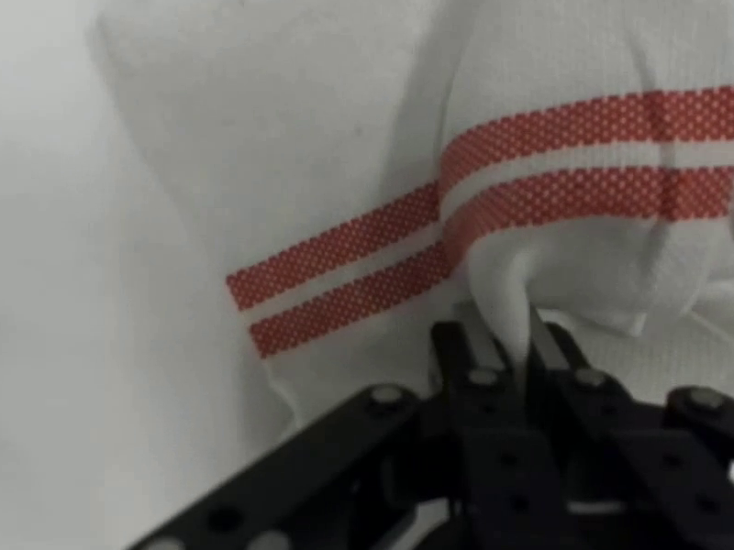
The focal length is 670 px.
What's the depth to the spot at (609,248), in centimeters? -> 16.7 cm, roughly.
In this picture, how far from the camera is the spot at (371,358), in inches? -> 7.5 in or so.
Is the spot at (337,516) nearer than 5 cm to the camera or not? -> No
